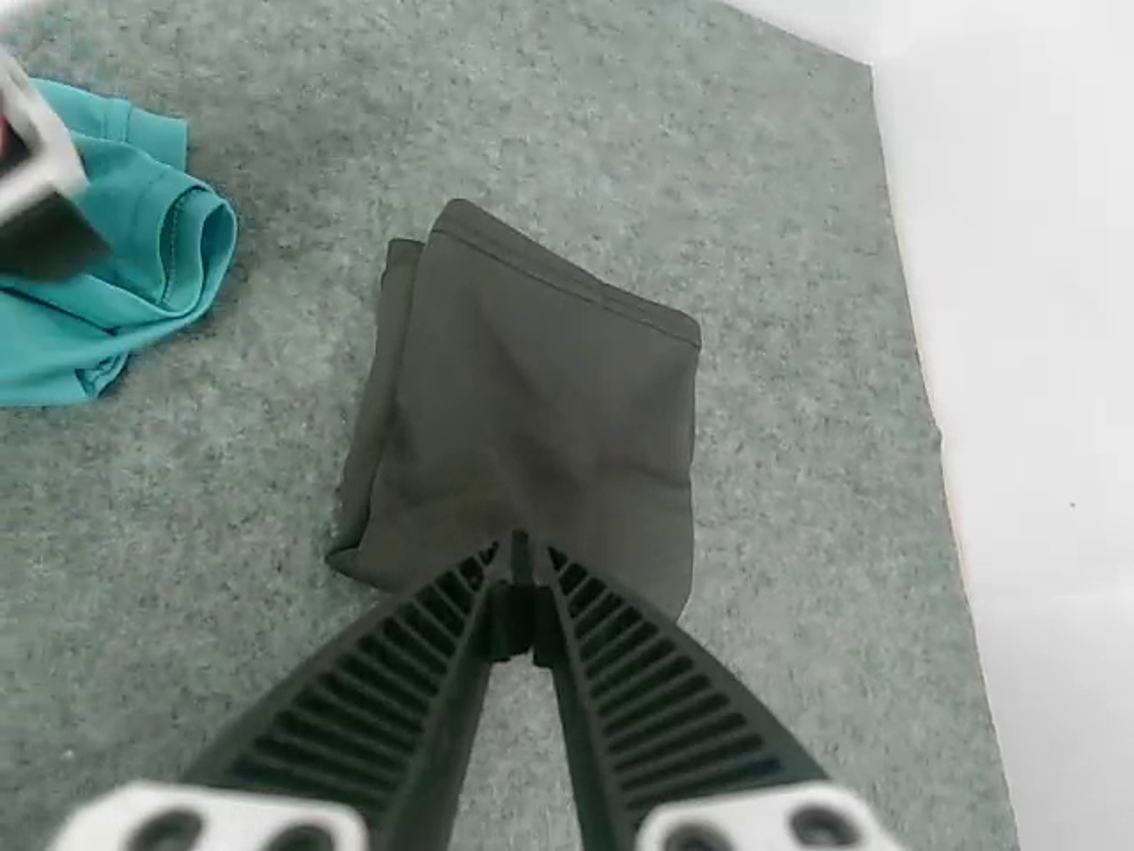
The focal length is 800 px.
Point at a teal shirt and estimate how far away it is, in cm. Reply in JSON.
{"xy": [68, 332], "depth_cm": 27.5}
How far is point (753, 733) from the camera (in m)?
0.088
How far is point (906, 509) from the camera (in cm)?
50.0
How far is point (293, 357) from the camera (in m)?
0.336
